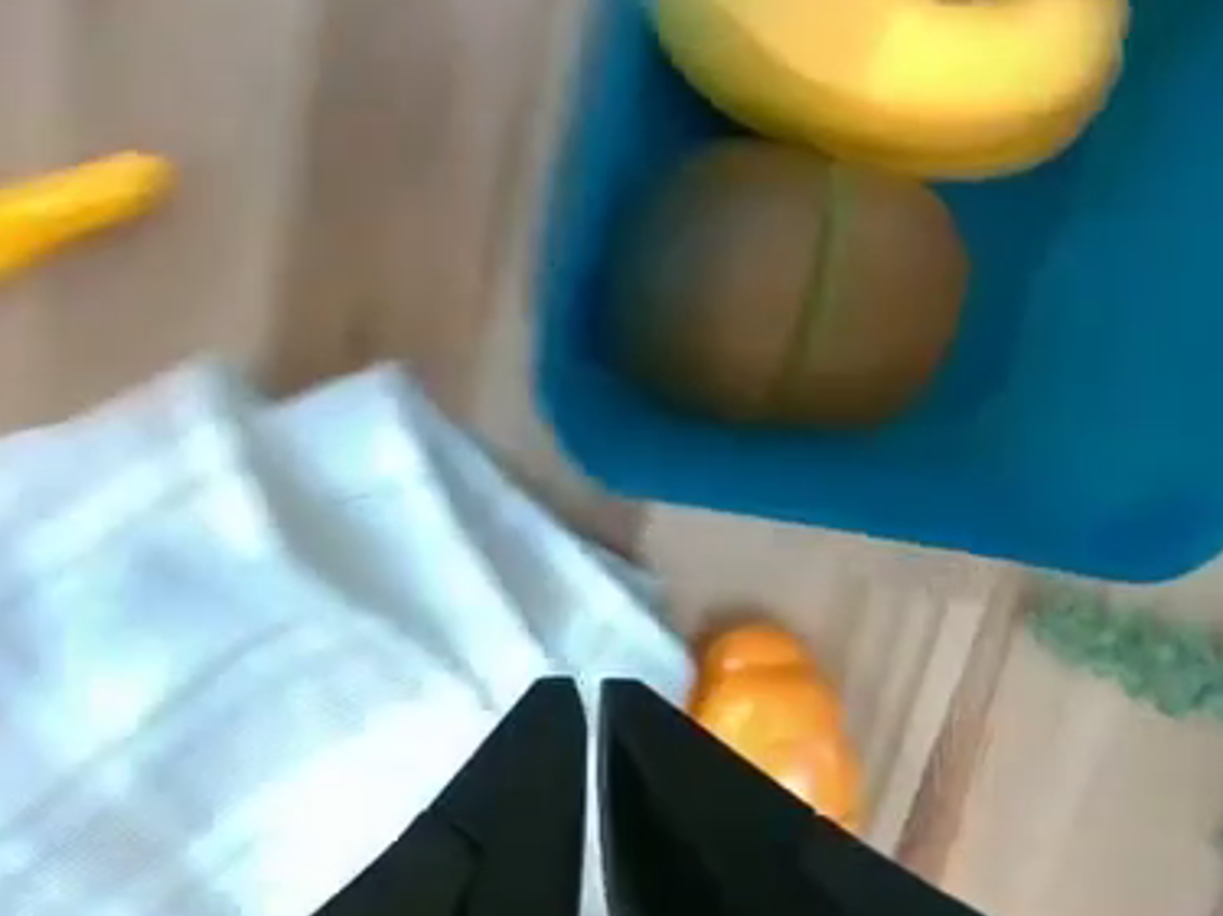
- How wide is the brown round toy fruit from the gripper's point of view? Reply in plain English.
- 2.3 inches, roughly.
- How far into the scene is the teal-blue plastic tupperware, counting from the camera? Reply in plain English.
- About 7.6 inches from the camera.
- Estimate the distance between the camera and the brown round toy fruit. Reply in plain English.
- That's 6.8 inches.
